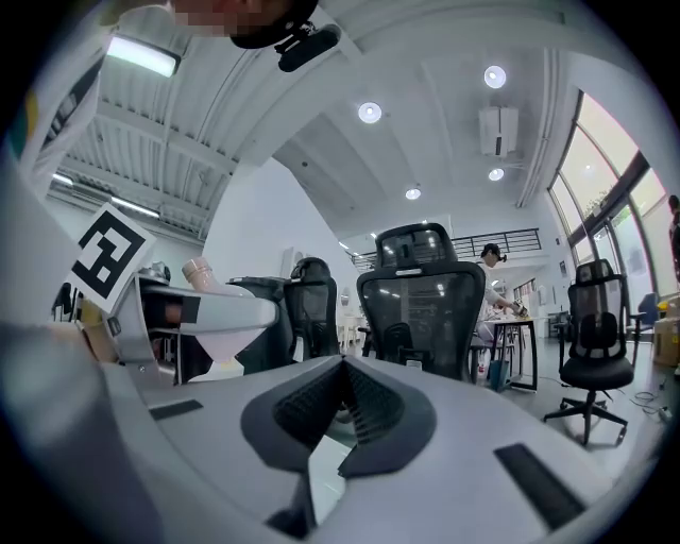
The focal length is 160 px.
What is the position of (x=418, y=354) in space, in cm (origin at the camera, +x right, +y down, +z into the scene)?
(29.5, 30.2, 54.9)

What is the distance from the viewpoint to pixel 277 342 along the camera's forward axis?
1.120 meters

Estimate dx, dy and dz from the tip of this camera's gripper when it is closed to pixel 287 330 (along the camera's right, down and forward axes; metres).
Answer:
(-0.414, 0.378, 1.081)

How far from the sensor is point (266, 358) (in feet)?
3.406

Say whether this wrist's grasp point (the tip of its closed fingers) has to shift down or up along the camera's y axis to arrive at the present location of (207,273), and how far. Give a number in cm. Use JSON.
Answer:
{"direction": "up", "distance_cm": 5.5}

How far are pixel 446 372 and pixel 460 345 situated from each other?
12.5cm

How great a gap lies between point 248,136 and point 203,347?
2347mm

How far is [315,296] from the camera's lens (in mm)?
927

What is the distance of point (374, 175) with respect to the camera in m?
4.745

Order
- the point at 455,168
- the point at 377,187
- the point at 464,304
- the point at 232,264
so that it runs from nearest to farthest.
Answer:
1. the point at 464,304
2. the point at 232,264
3. the point at 455,168
4. the point at 377,187

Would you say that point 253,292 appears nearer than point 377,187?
Yes

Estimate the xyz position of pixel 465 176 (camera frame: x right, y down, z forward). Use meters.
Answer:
(3.983, -3.171, 3.905)

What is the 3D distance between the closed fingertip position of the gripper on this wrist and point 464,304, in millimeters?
582

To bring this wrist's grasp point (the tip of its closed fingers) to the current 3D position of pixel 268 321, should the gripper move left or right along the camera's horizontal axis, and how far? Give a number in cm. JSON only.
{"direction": "left", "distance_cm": 5.3}

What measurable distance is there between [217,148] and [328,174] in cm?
401.6

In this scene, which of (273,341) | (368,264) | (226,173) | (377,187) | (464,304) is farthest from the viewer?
(368,264)

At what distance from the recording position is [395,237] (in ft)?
1.921

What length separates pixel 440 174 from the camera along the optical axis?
4158 mm

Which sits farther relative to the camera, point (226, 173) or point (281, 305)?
point (226, 173)

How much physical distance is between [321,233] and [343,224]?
3.622 m

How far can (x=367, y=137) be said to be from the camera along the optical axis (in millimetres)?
3549

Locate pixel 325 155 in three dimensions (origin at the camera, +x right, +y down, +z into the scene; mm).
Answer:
(-472, -3628, 4186)

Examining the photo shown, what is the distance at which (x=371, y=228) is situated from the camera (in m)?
6.468

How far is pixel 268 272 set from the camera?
242.7cm

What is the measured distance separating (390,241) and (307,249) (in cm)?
278.1

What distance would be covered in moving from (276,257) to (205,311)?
8.875ft
